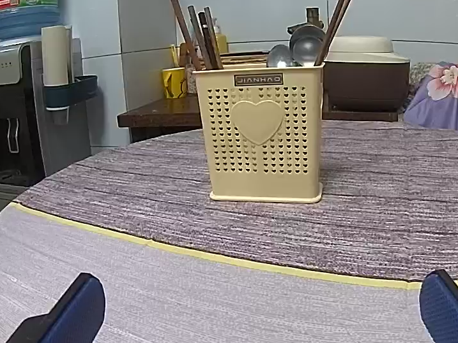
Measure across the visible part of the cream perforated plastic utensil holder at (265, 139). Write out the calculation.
Real size ≈ 13.2 cm
Edge pixels: (204, 134), (320, 134)
Apparent size = 320 - 204 = 116 px
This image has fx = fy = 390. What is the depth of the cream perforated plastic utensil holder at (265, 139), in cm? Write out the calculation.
Distance from the camera = focal length × real size / apparent size = 390 × 13.2 / 116 = 44.4 cm
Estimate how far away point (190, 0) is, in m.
1.427
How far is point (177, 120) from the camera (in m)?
1.076
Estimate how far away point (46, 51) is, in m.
0.931
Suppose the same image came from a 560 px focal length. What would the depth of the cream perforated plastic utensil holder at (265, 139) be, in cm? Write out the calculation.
Distance from the camera = focal length × real size / apparent size = 560 × 13.2 / 116 = 63.7 cm
